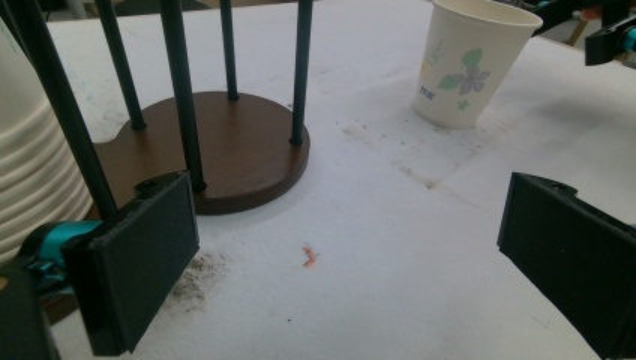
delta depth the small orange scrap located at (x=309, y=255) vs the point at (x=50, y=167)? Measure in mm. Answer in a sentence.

Along the optical axis, the small orange scrap located at (x=309, y=255) is offset behind the point at (x=50, y=167) by 34 mm.

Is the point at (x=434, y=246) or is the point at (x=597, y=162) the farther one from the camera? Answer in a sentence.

Checking the point at (x=434, y=246) against the point at (x=597, y=162), the farther from the camera turns out to be the point at (x=597, y=162).

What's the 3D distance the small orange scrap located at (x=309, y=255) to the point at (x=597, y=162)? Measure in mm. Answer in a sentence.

A straight line from the small orange scrap located at (x=309, y=255) to the point at (x=597, y=162) would be 242 mm long.

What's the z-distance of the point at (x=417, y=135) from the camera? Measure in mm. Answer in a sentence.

From the lens, the point at (x=417, y=135) is about 239 mm away.

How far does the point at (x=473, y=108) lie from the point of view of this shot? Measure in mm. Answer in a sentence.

The point at (x=473, y=108) has a depth from the camera of 243 mm.

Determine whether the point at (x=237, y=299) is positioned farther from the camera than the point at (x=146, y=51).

No

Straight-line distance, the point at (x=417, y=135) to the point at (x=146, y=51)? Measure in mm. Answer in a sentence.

The Euclidean distance from the point at (x=417, y=135) to the point at (x=146, y=51) measures 247 mm.

